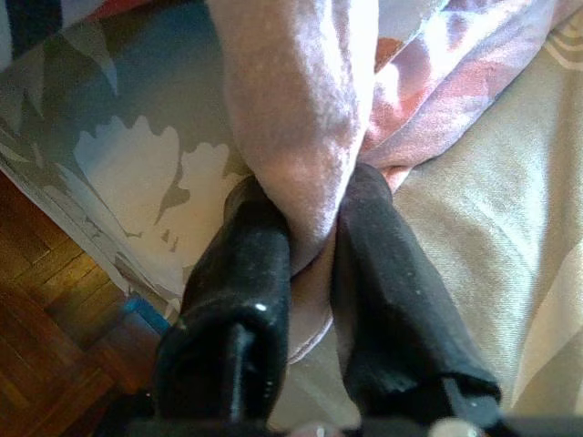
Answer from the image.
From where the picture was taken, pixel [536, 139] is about 119 mm away.
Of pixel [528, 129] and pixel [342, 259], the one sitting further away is pixel [528, 129].
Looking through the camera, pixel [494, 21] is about 95 mm away.
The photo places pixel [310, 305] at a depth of 78 mm.
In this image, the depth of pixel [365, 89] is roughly 64 mm.
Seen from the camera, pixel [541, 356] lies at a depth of 103 mm.
